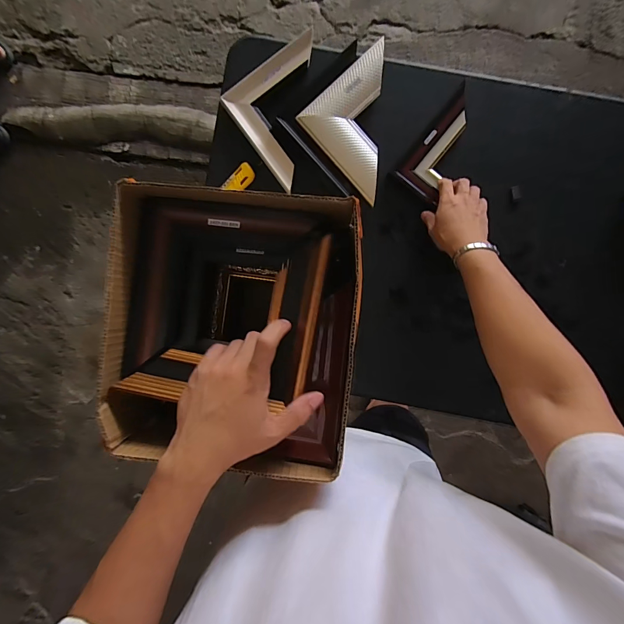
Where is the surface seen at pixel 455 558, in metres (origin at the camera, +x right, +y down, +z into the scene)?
(0.109, 0.186, 0.263)

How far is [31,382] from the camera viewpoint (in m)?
1.38

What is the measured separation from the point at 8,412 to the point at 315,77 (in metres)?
1.64

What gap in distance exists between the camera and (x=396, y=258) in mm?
624

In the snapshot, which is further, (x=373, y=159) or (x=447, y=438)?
(x=447, y=438)

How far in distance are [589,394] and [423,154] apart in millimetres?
456

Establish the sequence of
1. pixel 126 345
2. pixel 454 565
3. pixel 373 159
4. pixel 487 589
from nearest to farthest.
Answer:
pixel 487 589
pixel 454 565
pixel 126 345
pixel 373 159

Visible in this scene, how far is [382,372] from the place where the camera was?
628 millimetres

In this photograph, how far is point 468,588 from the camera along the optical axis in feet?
0.76

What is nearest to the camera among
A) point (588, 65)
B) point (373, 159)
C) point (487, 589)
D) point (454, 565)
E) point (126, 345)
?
point (487, 589)

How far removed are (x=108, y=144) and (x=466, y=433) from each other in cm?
174.8

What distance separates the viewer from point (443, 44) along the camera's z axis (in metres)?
1.28

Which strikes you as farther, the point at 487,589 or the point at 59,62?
the point at 59,62

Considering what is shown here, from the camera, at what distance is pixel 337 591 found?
0.25 m

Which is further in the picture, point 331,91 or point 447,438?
point 447,438

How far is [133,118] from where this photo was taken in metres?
1.30

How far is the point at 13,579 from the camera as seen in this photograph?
4.935ft

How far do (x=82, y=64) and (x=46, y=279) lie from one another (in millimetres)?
841

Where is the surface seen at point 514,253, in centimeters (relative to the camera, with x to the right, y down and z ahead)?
(36.6, -10.6, 62.9)

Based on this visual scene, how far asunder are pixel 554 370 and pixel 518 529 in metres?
0.14

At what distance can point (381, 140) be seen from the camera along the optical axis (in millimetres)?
601

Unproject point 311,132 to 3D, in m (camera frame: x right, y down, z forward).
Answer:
(-0.001, -0.309, 0.596)

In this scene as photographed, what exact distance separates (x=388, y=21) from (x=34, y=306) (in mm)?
1725
